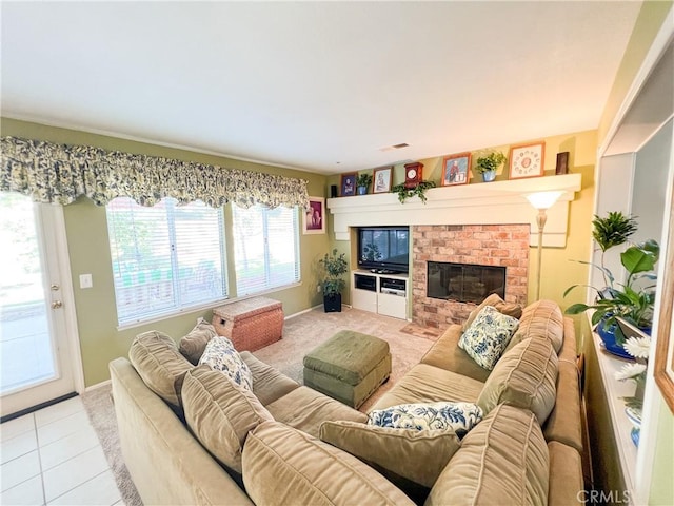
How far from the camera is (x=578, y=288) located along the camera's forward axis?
121 inches

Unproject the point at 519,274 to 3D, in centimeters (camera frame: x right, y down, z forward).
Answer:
(220, 26, 339)

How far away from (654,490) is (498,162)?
10.7 feet

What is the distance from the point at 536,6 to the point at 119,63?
208cm

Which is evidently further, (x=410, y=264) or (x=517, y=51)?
(x=410, y=264)

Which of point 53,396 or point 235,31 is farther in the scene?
point 53,396

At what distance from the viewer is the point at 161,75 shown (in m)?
1.67

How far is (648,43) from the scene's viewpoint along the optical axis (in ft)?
3.79

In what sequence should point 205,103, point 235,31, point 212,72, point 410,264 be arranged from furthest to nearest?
point 410,264 > point 205,103 > point 212,72 > point 235,31

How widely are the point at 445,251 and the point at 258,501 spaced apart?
3.63 metres

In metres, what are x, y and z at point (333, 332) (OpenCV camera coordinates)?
(-0.05, 1.10, 3.91)

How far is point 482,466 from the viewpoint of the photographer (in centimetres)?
79

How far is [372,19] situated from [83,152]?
2675mm

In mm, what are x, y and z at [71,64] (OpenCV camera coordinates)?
(-1462, -1033, 1551)

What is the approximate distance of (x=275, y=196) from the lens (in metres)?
4.06

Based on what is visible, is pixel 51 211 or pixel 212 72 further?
pixel 51 211

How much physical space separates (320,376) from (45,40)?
2.59 m

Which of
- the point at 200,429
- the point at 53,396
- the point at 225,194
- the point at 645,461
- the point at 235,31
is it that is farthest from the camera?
the point at 225,194

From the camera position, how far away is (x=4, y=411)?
226 centimetres

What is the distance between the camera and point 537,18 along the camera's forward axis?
1.28m

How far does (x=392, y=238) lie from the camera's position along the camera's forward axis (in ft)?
15.2

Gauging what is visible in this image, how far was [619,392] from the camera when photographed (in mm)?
1339

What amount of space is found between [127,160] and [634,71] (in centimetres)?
370
